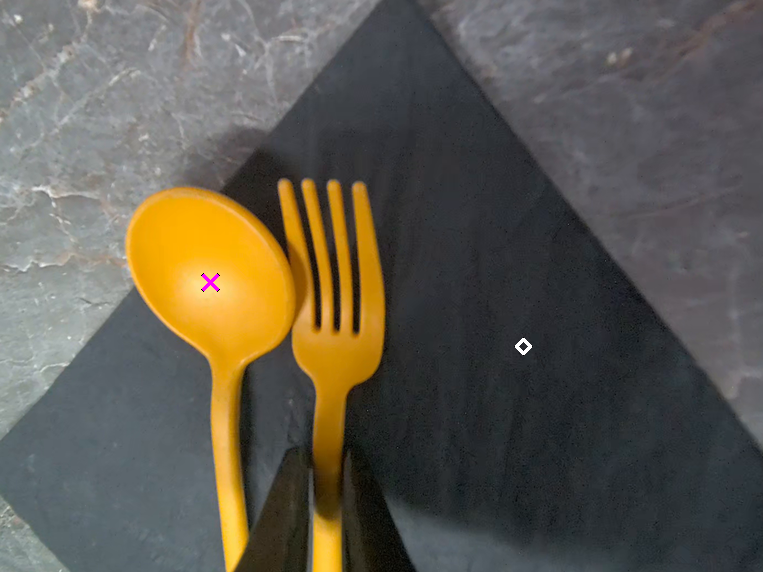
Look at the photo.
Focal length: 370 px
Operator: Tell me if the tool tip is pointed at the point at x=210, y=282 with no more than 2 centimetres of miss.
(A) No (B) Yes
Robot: (A)
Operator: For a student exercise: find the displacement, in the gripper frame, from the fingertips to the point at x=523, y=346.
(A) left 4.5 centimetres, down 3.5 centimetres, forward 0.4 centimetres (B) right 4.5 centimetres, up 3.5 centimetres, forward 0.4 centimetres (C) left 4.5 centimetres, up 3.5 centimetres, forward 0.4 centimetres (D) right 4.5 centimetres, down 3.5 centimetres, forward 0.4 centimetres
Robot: (B)
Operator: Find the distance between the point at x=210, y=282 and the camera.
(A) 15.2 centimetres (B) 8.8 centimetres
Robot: (B)
